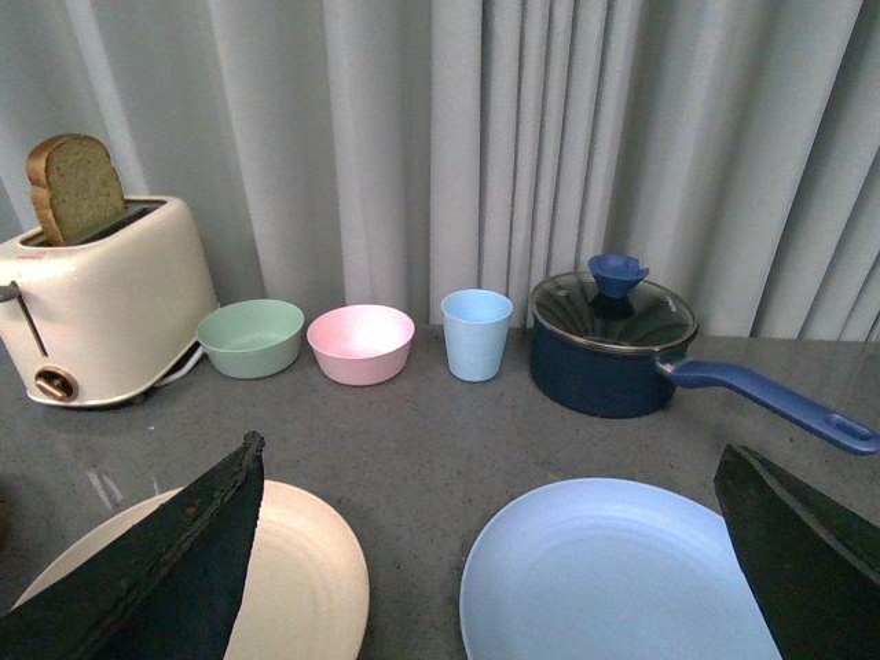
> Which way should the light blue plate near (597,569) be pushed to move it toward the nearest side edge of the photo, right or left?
Right.
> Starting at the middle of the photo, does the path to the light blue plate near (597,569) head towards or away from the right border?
Towards.
